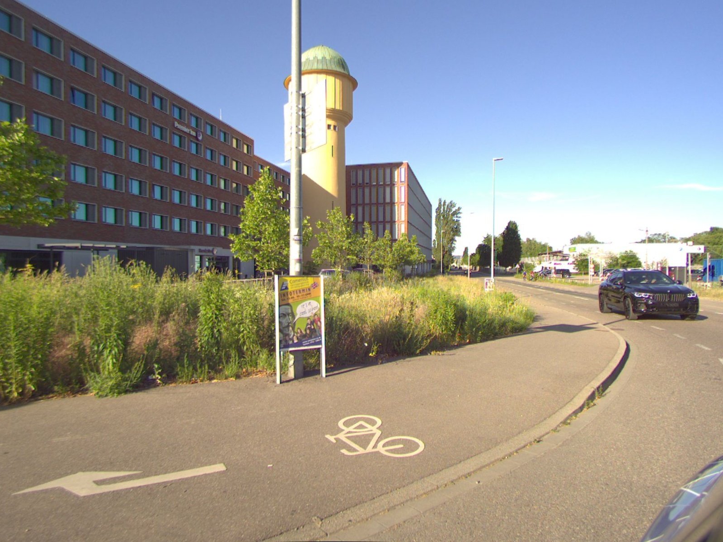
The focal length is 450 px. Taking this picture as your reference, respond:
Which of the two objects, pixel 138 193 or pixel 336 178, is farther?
pixel 336 178

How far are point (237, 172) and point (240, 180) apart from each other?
47.9 inches

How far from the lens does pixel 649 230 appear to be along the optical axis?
264 ft

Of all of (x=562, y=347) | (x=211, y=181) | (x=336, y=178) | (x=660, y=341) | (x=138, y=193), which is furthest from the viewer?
(x=336, y=178)

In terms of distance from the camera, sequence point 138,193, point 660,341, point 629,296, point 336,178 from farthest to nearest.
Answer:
point 336,178
point 138,193
point 629,296
point 660,341

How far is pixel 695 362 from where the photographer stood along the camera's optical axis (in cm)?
785

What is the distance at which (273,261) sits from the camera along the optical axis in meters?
19.5

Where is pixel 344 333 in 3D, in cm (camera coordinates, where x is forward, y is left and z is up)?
(716, 28, -96)

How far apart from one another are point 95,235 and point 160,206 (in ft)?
30.3

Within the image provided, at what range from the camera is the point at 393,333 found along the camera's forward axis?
23.6 ft

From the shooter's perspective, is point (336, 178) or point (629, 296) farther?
point (336, 178)

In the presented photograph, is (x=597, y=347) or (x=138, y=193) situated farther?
(x=138, y=193)

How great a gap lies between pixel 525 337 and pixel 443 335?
217cm

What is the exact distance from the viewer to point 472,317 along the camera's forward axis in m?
9.15

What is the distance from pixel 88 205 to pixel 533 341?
127 feet

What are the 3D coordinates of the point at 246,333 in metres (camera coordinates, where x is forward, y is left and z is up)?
(5.95, 1.54, -0.81)

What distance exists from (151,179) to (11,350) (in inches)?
1762

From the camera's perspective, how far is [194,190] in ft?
169

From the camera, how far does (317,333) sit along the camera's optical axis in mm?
6742

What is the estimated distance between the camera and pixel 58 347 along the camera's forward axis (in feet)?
18.7

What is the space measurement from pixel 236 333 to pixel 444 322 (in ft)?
14.1

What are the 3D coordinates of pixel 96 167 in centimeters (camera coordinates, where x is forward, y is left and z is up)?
(3716, 2286, 854)

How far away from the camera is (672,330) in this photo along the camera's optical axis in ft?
40.7
